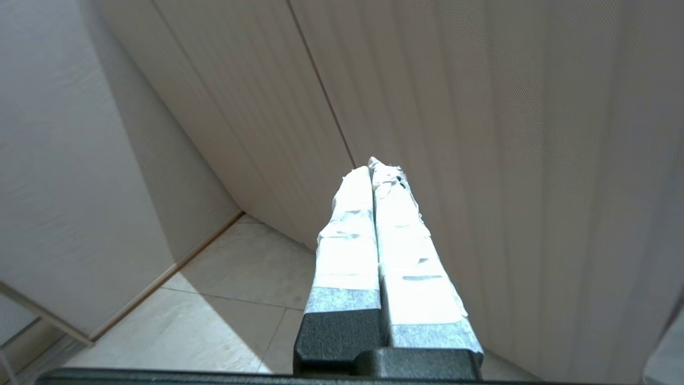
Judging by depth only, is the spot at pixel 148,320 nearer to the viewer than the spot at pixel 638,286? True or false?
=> False.
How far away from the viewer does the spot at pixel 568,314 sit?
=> About 484 mm.
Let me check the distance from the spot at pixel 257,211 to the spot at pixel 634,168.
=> About 1145 mm.
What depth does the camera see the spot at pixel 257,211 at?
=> About 1281 mm.
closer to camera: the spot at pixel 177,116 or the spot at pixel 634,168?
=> The spot at pixel 634,168.
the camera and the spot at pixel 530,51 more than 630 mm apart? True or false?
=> False.
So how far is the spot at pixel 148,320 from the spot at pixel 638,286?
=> About 1356 mm.
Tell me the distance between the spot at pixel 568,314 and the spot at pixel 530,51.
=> About 386 mm.
